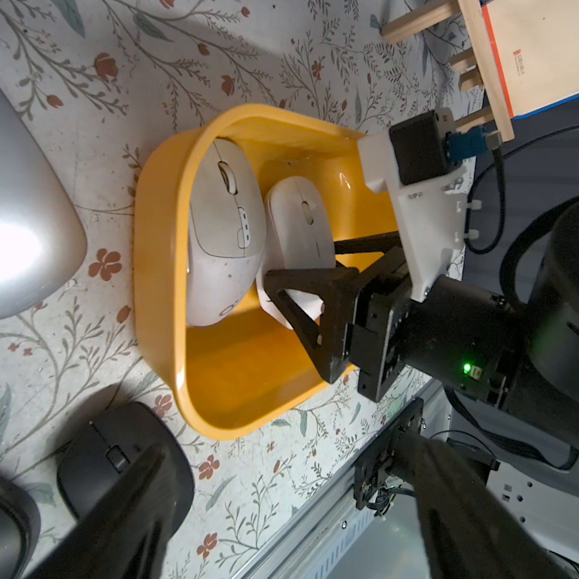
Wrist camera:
(1) Would the black mouse at <104, 450> survive a crop that discards the left half of the image?
Solution: No
(2) Suppose you trimmed away the left half of the picture. Would most of the black mouse at <104, 450> remain?
Solution: No
